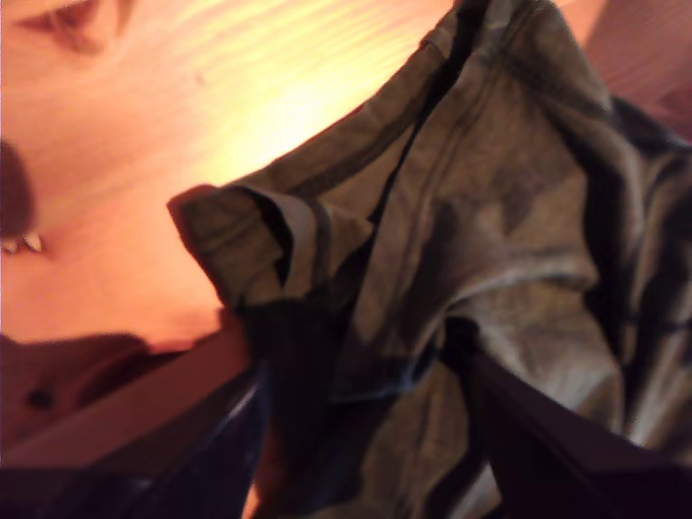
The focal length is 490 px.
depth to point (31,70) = 12 cm
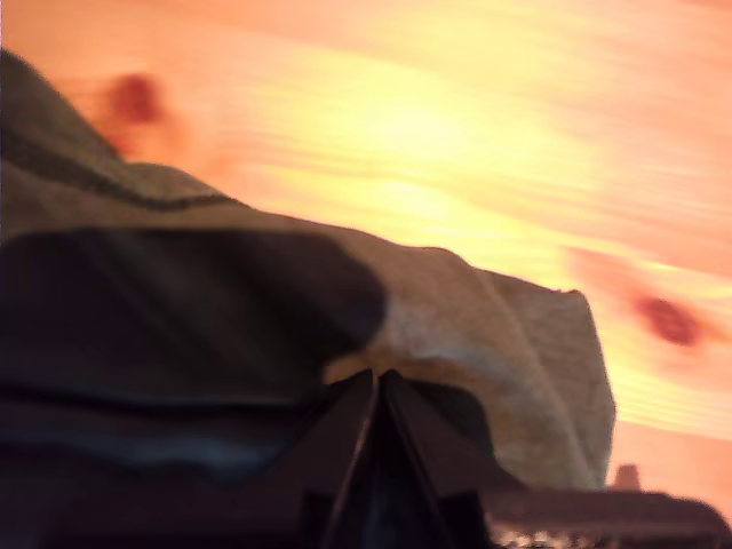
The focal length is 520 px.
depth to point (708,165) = 17 cm
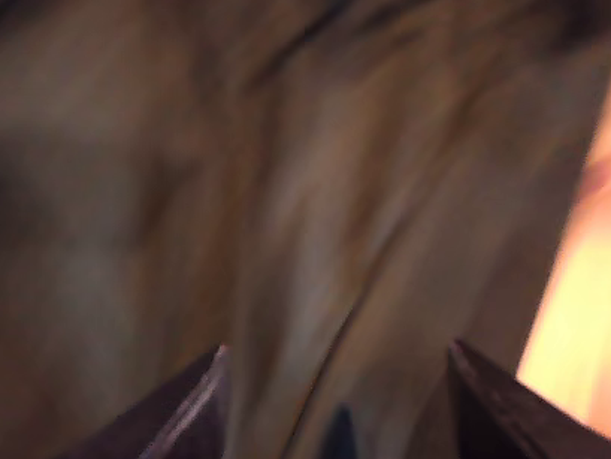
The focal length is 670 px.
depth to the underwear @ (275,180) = 21 cm
